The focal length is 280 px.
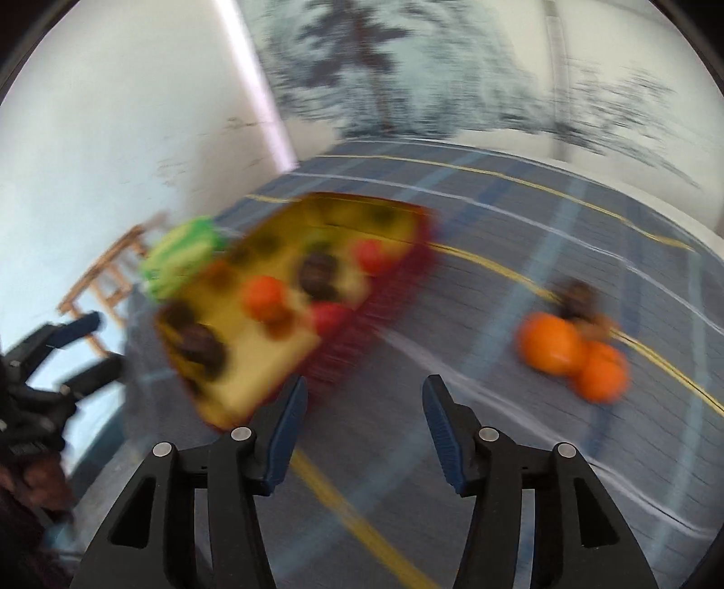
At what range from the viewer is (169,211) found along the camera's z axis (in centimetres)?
80.7

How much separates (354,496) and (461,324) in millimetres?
140

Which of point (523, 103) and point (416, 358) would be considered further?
point (523, 103)

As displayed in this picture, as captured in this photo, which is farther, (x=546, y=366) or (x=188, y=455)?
(x=546, y=366)

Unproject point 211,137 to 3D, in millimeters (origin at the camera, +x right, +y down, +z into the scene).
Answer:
(-576, -647, 803)

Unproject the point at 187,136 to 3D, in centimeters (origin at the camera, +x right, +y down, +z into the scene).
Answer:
(-64.5, -62.6, 72.7)

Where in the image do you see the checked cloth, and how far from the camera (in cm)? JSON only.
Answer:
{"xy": [407, 468], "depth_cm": 14.0}

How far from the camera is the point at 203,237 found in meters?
0.323

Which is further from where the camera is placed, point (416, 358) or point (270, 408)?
point (416, 358)

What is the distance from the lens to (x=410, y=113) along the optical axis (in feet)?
2.063

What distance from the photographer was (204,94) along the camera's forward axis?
68.6cm

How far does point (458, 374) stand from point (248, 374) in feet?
0.537

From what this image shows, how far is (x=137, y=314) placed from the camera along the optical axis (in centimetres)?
32.8

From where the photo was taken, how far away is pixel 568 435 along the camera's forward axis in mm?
123

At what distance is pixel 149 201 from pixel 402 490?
1.101m

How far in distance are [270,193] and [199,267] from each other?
0.816 feet

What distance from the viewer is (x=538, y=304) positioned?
193mm

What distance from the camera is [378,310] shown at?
7.74 inches
